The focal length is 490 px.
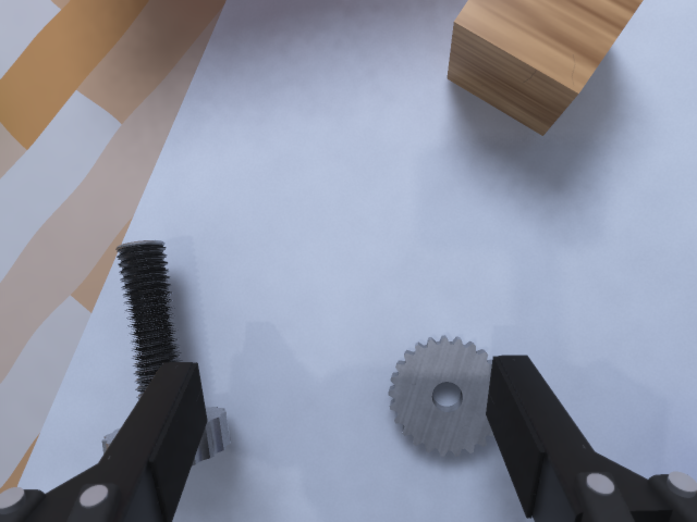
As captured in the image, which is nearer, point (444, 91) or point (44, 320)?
point (444, 91)

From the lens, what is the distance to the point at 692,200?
15.8 cm

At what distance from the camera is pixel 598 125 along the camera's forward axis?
0.534 ft

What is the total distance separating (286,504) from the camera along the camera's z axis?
174 millimetres

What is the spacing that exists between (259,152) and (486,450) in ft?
0.429

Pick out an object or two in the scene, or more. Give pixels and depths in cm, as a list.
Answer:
- cube (533, 52): 12.9 cm
- bolt (156, 332): 15.8 cm
- gear (426, 411): 16.0 cm

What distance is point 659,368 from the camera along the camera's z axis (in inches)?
6.19

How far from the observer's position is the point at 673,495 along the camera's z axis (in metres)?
0.088

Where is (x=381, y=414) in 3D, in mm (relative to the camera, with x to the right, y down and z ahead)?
(12, 53, 170)

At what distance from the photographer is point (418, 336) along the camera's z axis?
0.554ft

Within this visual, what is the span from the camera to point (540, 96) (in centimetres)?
14.1

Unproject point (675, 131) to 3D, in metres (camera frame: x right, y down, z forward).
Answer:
(0.106, -0.042, 0.159)

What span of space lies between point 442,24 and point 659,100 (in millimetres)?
76

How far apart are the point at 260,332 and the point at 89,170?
9.3cm

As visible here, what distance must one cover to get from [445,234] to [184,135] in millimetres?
104

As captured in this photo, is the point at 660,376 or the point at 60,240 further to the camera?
the point at 60,240

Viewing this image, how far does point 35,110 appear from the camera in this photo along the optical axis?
0.640 ft
